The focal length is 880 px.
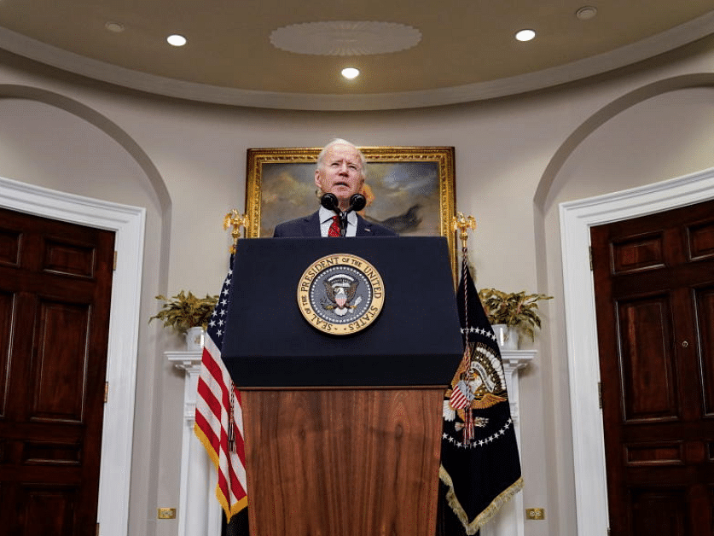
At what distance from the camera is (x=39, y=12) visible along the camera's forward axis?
5.03 m

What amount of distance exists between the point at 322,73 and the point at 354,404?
4.00 metres

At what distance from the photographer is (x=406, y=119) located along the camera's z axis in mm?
6155

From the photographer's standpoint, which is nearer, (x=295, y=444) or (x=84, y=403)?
(x=295, y=444)

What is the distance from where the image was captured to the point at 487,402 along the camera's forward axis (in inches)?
198

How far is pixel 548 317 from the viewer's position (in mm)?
5630

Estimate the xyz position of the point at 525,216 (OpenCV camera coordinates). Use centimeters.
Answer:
(110, -34, 573)

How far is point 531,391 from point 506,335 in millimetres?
406

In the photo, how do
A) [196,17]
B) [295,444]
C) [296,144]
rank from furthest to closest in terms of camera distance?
[296,144]
[196,17]
[295,444]

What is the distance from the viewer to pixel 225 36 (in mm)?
5296

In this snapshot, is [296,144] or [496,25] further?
[296,144]

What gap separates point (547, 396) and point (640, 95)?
1.98 metres

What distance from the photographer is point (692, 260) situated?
5.17 m

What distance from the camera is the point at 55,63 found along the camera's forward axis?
18.1 feet

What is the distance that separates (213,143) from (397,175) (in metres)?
1.28

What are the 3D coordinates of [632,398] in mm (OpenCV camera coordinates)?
(1637, 773, 5254)

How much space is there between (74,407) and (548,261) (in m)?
3.13

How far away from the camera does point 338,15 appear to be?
5.11m

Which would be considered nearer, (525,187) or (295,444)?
(295,444)

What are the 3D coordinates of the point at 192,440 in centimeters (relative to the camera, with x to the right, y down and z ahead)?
(-100, 105, 531)

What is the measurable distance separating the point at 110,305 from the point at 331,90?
2.07 metres

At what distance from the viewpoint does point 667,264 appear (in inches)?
208

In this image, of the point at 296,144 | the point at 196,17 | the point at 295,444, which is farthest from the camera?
the point at 296,144
